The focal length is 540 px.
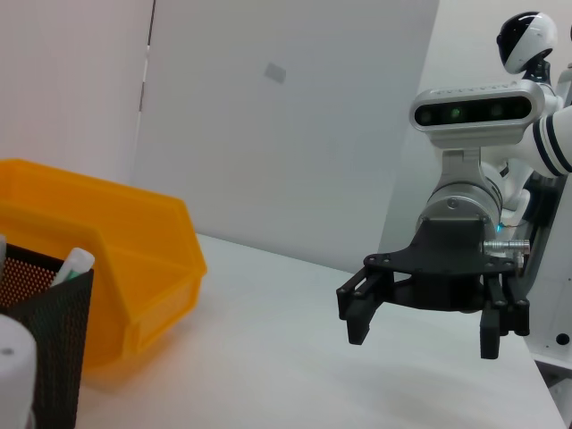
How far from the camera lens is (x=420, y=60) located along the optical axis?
751mm

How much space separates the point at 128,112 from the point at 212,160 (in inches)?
5.60

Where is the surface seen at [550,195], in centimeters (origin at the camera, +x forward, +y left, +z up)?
(192.0, -94.3, 7.4)

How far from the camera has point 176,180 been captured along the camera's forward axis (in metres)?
0.855

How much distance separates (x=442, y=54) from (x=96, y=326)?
2.275m

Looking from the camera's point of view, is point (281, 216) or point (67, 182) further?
point (281, 216)

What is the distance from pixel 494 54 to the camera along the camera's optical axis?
2.315 metres

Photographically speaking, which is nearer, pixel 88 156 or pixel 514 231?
pixel 88 156

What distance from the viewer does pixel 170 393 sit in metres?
0.413

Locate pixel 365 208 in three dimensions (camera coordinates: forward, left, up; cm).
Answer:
(80.5, -12.7, 1.2)

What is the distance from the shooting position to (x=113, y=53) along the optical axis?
74.3 cm

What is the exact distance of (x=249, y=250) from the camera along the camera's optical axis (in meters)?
0.813

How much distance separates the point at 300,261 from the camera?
81.2 cm

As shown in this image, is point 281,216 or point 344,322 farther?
point 281,216

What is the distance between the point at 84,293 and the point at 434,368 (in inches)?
14.36

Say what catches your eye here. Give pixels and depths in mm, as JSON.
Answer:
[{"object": "trash can", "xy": [108, 259], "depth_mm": 376}]

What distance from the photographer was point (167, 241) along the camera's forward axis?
505 millimetres

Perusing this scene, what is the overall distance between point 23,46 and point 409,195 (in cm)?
211.9
